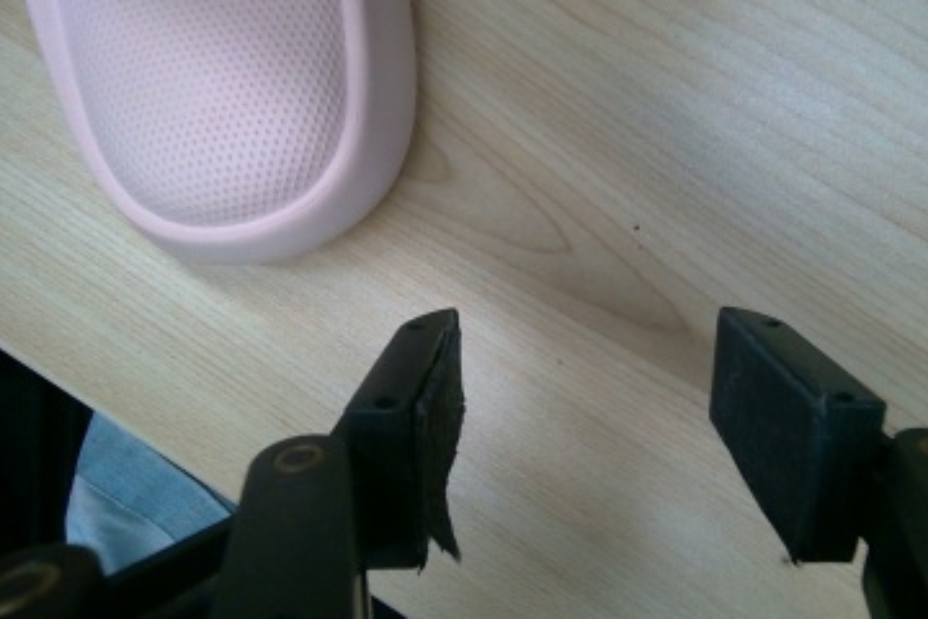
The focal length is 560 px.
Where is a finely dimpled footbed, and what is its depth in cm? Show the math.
Position in the image: (215, 135)
Edge pixels: (86, 113), (344, 113)
Span in pixels = 344 - 86 = 258 px
Physical span ~ 6.3 cm
Depth = focal length * physical span / span in pixels = 560 * 6.3 / 258 = 13.7 cm
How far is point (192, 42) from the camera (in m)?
0.127
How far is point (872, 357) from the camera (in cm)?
15.5
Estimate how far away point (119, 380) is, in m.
0.169
